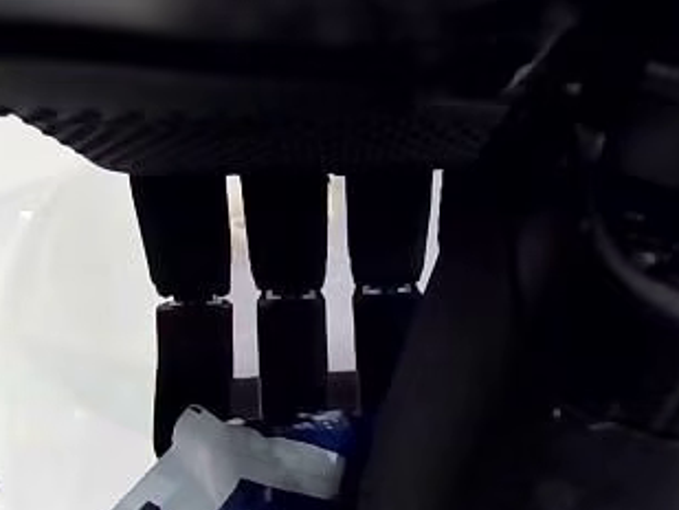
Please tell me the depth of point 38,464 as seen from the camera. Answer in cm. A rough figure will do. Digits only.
46
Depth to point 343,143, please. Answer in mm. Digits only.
66
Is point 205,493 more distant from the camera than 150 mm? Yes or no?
no
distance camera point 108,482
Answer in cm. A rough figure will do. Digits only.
46
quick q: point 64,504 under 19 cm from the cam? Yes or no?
no
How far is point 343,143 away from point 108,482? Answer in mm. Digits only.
463
